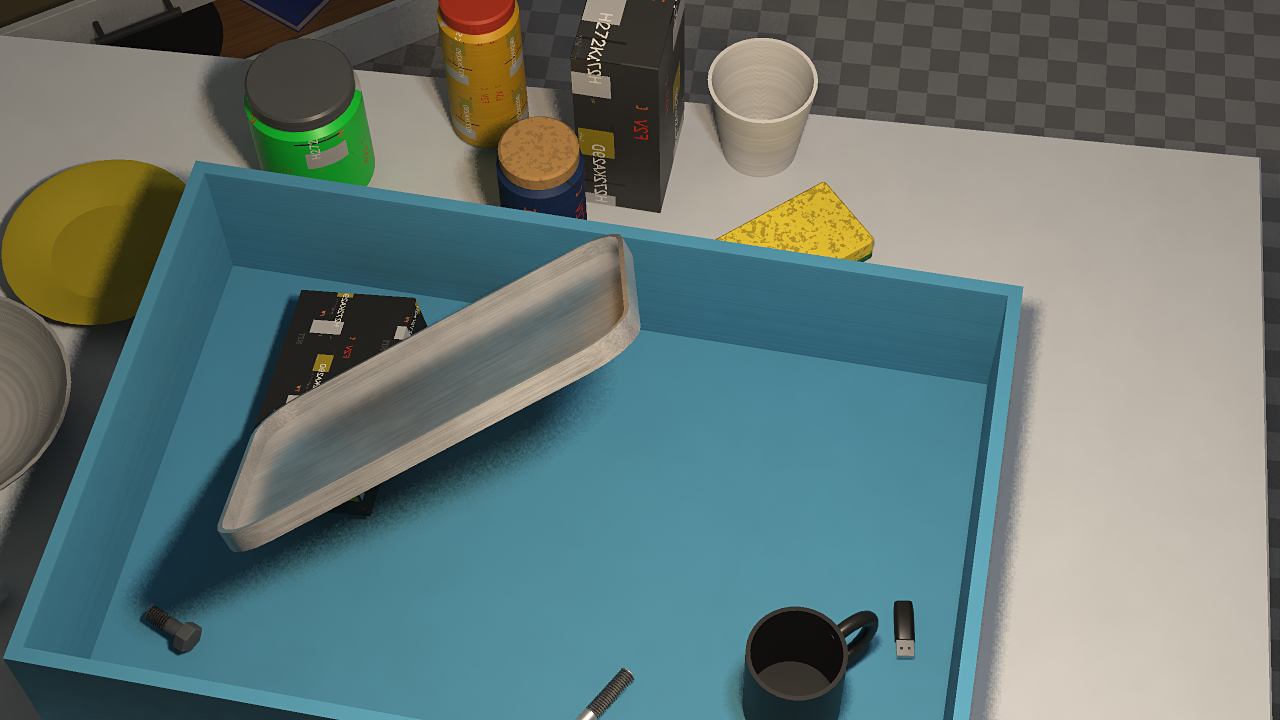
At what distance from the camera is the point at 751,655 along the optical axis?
4.610 ft

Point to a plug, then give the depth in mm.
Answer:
(904, 629), 1468 mm

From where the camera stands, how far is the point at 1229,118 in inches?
109.38

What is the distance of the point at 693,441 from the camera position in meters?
1.56

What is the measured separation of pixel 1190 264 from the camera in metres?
1.64

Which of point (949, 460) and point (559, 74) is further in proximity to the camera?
point (559, 74)

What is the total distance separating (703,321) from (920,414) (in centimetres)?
17.3

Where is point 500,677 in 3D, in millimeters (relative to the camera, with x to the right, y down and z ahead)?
(-95, 217, 1463)

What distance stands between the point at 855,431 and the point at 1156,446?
8.58 inches

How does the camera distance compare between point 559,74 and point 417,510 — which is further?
point 559,74

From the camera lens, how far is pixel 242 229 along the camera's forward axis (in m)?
1.60

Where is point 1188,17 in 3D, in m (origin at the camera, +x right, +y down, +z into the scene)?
(0.734, -0.459, 2.871)

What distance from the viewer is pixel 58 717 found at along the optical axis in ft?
4.66

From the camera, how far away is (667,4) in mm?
1558

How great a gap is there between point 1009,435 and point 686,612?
27.6 centimetres

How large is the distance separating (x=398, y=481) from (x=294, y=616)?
125 mm

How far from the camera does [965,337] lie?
153.5 centimetres

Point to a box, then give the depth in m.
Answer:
(628, 98), 1.560 m

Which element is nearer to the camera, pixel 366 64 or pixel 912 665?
pixel 912 665
